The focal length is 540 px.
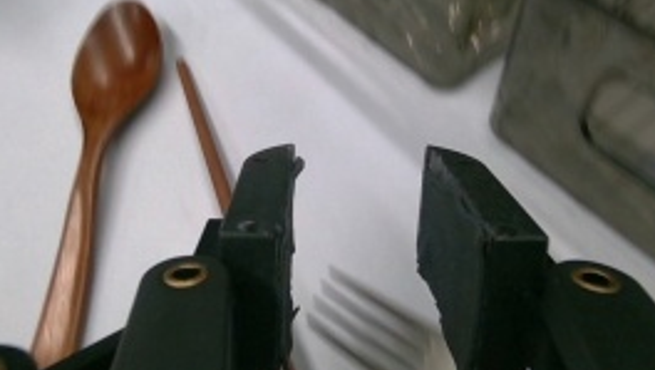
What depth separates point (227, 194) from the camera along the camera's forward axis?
203 mm

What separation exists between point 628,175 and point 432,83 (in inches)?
3.35

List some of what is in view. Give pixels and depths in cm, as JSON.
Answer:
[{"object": "fork", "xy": [375, 331], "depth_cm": 17.6}]

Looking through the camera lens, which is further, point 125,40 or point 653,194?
point 125,40

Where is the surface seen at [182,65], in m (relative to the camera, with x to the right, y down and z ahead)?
(-0.067, -0.055, 0.242)

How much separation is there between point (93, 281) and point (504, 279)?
0.539 feet

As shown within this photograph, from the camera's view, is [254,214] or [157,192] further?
[157,192]

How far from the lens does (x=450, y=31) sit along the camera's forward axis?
19.7 cm

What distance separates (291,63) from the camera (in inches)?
9.48

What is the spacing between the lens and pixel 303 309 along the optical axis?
7.18 inches

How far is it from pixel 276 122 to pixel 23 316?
0.386 feet

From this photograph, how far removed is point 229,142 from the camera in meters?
0.221

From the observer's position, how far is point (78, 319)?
0.182 m

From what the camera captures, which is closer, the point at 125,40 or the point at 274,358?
the point at 274,358

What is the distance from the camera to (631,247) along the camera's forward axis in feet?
0.603

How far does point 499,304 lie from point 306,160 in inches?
5.75

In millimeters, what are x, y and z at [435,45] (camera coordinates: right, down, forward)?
(41, -54, 207)

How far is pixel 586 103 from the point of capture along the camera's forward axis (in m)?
0.162
